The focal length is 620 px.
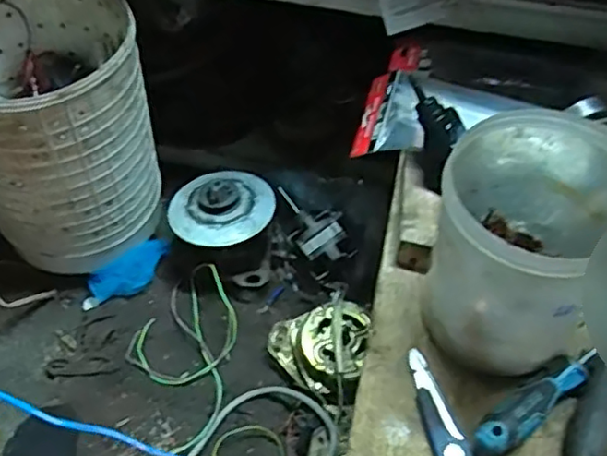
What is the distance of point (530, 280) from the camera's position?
1.372 ft

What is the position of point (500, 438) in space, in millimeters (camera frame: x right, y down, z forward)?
(146, 157, 468)

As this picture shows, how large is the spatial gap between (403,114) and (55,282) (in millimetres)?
575

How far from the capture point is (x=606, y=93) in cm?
67.1

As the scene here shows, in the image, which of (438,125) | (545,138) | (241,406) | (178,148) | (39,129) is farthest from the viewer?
(178,148)

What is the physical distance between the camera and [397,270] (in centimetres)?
59.5

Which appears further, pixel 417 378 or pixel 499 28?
pixel 499 28

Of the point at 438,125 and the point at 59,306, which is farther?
the point at 59,306

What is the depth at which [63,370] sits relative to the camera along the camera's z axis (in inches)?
33.38

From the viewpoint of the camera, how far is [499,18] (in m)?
0.726

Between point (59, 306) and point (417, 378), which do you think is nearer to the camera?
point (417, 378)

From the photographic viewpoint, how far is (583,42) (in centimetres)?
71.4

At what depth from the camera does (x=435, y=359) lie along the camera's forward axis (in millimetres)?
538

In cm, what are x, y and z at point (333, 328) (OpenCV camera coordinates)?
(3.8, 13.0, 81.0)

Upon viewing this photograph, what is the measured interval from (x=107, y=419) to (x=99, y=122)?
389 millimetres

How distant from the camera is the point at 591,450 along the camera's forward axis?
472 millimetres

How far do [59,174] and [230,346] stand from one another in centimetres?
32.2

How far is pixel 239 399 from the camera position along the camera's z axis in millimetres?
826

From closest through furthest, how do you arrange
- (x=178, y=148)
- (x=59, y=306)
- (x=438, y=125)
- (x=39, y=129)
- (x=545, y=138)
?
(x=545, y=138)
(x=438, y=125)
(x=39, y=129)
(x=59, y=306)
(x=178, y=148)

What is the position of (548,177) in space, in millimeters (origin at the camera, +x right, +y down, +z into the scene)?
(198, -41, 516)

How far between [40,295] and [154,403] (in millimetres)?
239

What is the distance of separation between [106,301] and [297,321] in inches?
11.30

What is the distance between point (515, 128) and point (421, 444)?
0.842 ft
